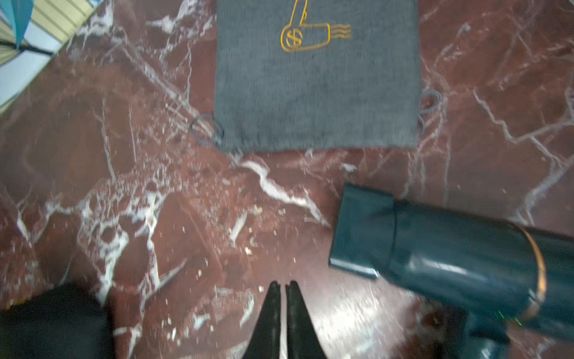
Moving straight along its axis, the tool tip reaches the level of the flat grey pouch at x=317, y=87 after 162 mm.
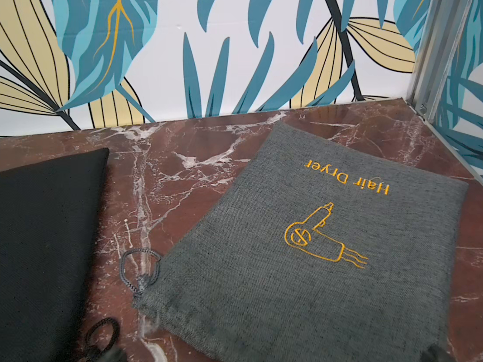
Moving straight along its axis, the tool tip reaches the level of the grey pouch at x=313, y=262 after 128 mm.
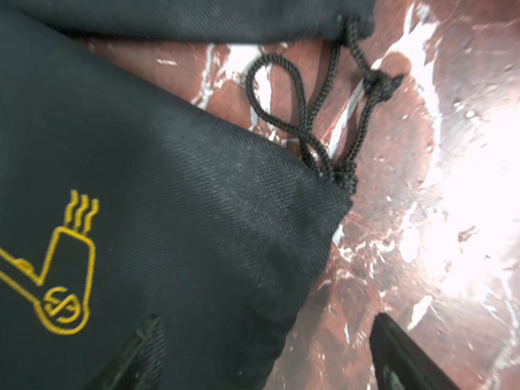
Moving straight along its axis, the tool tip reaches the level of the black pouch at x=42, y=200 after 45 mm.
